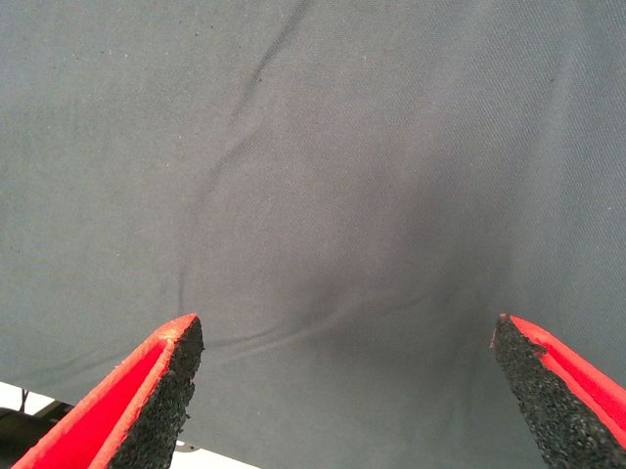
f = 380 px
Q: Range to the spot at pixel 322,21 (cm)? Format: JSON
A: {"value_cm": 15.9}
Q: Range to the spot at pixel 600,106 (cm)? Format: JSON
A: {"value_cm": 16.2}
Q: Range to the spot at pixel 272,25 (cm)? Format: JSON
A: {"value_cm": 16.0}
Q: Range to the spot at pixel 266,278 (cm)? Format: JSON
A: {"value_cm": 19.1}
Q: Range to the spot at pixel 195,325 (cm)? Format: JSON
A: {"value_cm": 9.0}
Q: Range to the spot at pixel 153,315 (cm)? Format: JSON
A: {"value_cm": 20.0}
